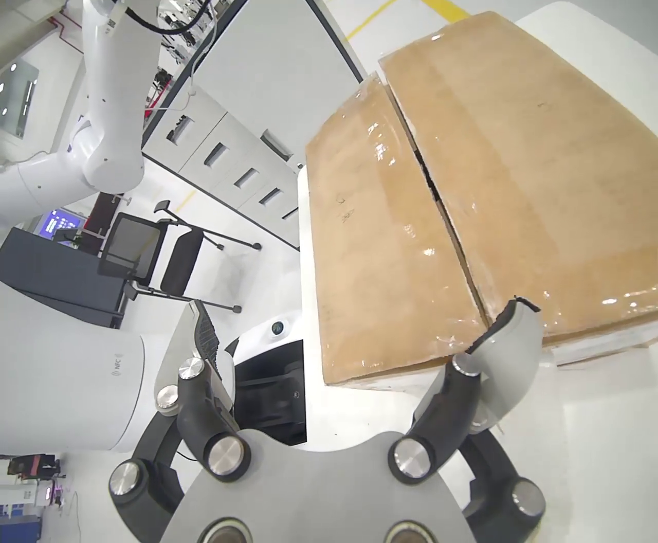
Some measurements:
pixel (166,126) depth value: 71 centimetres
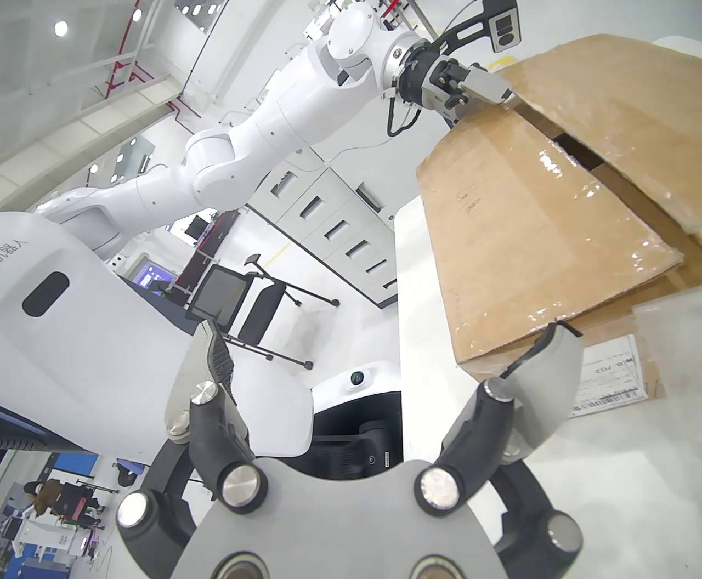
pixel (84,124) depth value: 340 centimetres
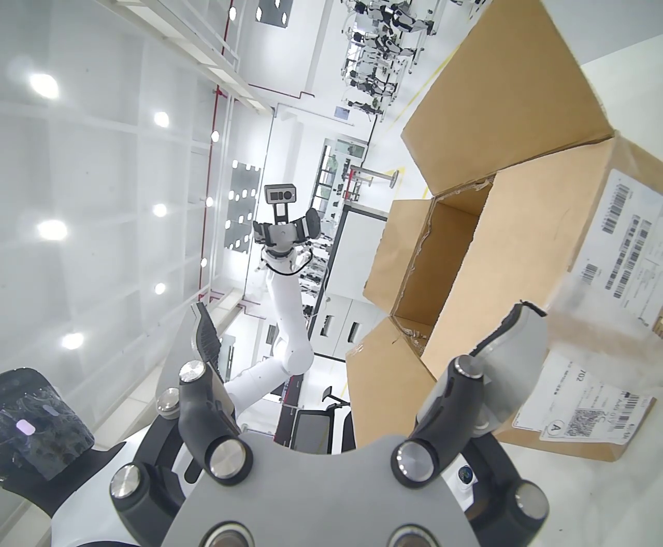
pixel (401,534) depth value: 5 centimetres
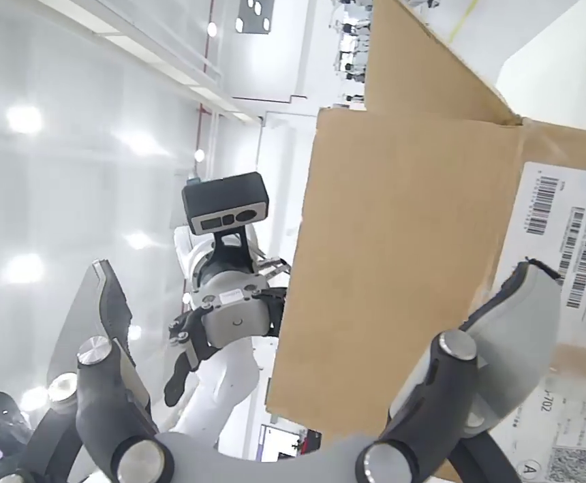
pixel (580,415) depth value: 22 centimetres
